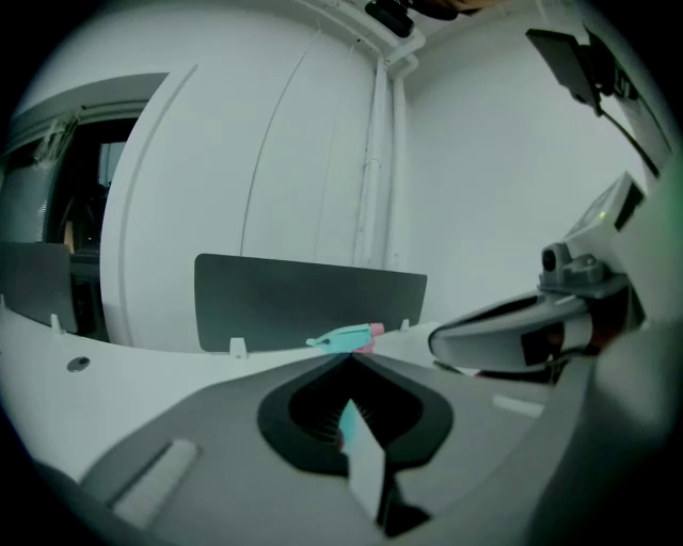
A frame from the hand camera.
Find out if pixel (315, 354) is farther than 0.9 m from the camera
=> no
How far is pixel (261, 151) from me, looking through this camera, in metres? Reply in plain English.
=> Pixel (261, 151) is at a depth of 0.505 m.
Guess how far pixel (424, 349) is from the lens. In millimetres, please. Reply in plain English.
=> Along the camera's viewing axis, pixel (424, 349) is 491 mm out.
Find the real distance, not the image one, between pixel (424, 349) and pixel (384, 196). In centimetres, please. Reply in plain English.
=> The distance separating pixel (424, 349) and pixel (384, 196) is roughly 80.6 cm.
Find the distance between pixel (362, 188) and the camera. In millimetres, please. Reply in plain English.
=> Pixel (362, 188) appears at a camera distance of 787 mm.
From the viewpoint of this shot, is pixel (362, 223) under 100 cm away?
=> yes
